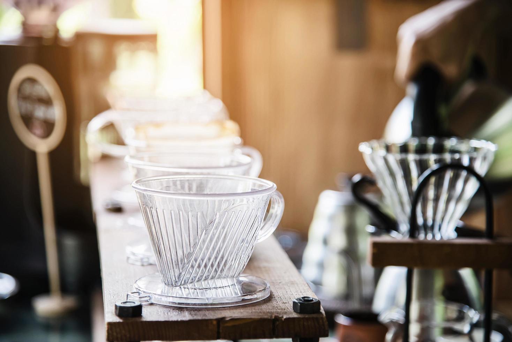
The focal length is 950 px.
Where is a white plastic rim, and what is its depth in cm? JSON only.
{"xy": [235, 178], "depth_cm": 78.1}
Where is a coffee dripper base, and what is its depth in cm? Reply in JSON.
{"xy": [202, 291], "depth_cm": 73.1}
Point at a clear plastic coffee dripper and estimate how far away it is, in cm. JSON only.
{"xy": [205, 238], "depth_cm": 72.3}
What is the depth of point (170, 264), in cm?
73.6
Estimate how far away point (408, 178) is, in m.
0.920
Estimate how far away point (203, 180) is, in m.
0.791
